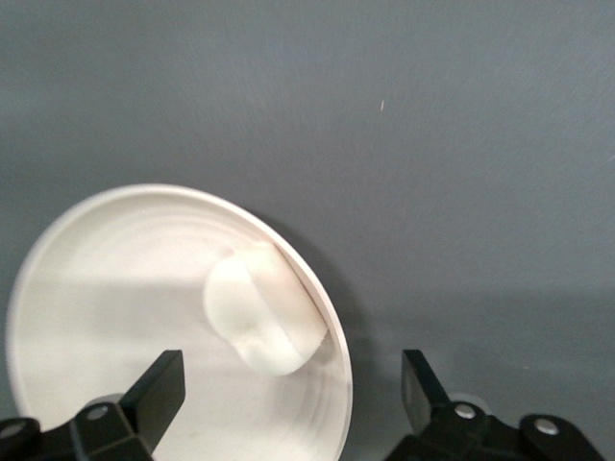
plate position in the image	(115, 317)
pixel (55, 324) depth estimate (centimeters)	21.7
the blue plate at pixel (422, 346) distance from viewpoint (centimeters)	Not in view.
